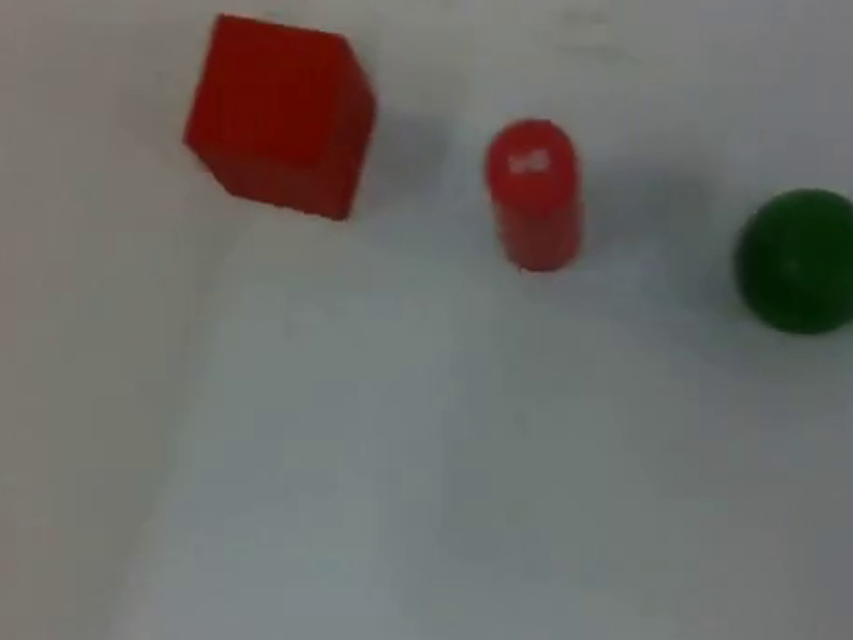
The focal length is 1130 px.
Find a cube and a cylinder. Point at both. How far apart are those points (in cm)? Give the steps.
Cube: pixel (284, 110), depth ~ 37.1 cm
Cylinder: pixel (531, 166), depth ~ 32.4 cm
Offset across the image ~ 8.0 cm
Depth offset = 37.1 - 32.4 = 4.7 cm
Straight-line distance = sqrt(offset across the image**2 + depth offset**2) = sqrt(8.0**2 + 4.7**2) = 9.3 cm
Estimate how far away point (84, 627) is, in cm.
40.7
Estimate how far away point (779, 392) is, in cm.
37.6
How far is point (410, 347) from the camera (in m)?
0.404
